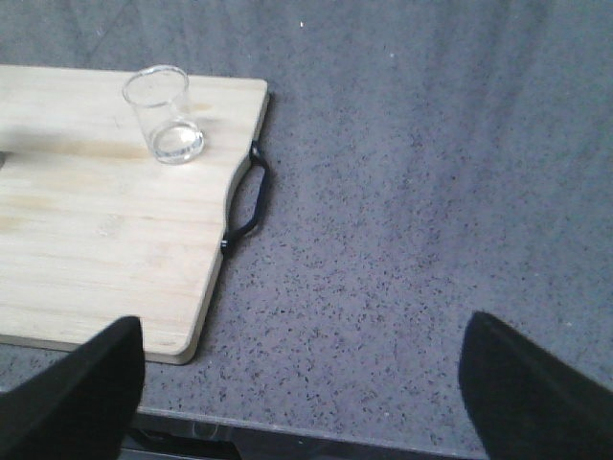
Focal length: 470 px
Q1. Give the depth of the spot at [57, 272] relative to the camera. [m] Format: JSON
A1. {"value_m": 0.323}

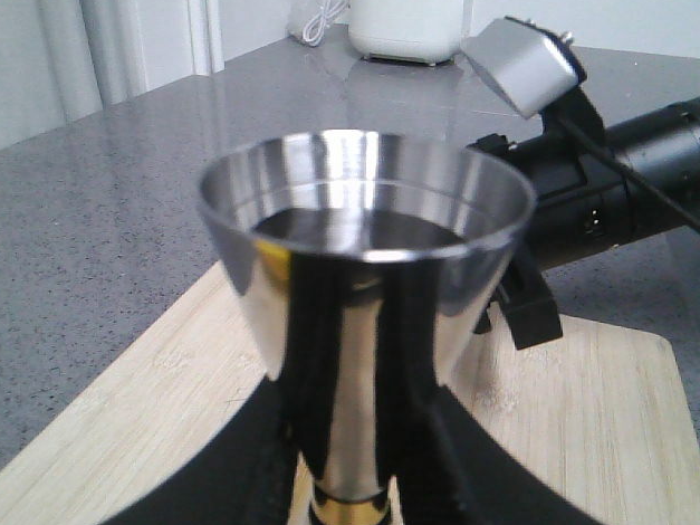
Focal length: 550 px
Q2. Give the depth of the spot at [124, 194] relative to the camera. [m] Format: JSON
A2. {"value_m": 0.481}

